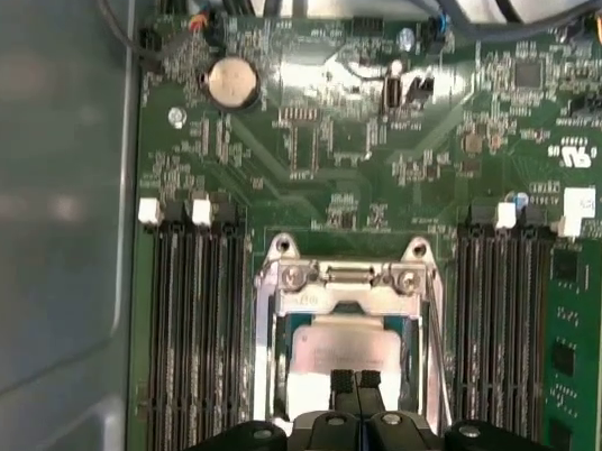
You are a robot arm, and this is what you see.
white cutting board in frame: No.
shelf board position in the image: No shelf board visible.
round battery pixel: (230,80)
